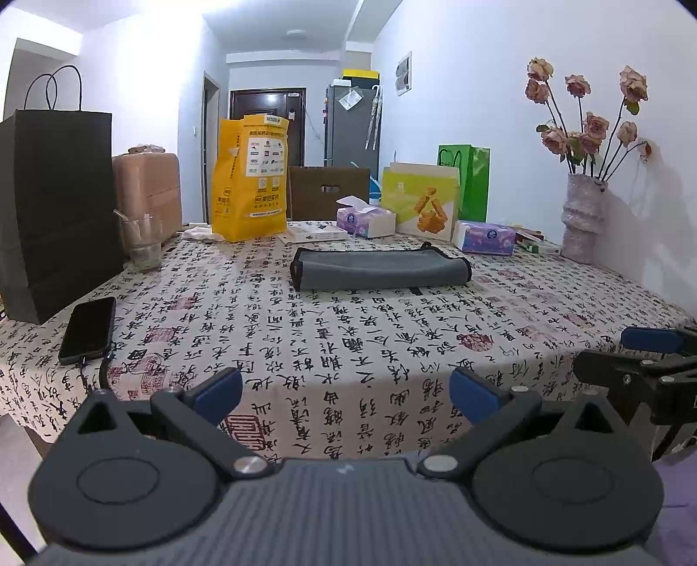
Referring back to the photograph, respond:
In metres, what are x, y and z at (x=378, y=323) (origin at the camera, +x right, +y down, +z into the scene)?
(0.039, 0.041, 0.401)

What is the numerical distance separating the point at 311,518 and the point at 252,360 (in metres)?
0.288

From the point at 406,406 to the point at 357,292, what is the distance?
21.9cm

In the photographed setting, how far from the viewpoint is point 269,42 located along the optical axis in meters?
3.414

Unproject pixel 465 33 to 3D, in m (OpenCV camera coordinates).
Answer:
(0.648, -1.400, 1.274)

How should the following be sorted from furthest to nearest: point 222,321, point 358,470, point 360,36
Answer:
point 360,36, point 222,321, point 358,470

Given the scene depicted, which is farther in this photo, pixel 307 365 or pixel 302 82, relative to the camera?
pixel 302 82

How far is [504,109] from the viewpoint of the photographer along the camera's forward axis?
1.139 m

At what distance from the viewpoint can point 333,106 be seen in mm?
3047

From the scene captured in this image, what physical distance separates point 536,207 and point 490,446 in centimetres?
126.0

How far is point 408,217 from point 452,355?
0.603m

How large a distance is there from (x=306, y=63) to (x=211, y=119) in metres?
1.733

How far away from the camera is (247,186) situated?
715 mm

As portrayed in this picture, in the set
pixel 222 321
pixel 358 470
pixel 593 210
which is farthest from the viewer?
pixel 593 210

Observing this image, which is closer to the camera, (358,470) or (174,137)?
(358,470)

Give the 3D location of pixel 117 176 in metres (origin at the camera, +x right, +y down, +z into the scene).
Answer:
(-0.483, -0.241, 0.530)

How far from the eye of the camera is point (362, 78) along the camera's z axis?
302.3cm

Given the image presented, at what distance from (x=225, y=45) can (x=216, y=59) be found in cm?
35.9

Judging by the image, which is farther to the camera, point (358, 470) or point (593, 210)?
point (593, 210)

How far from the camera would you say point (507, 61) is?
1028 mm

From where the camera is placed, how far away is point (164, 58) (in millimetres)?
2102

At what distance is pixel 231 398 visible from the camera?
0.407 ft

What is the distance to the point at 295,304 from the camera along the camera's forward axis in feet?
1.465
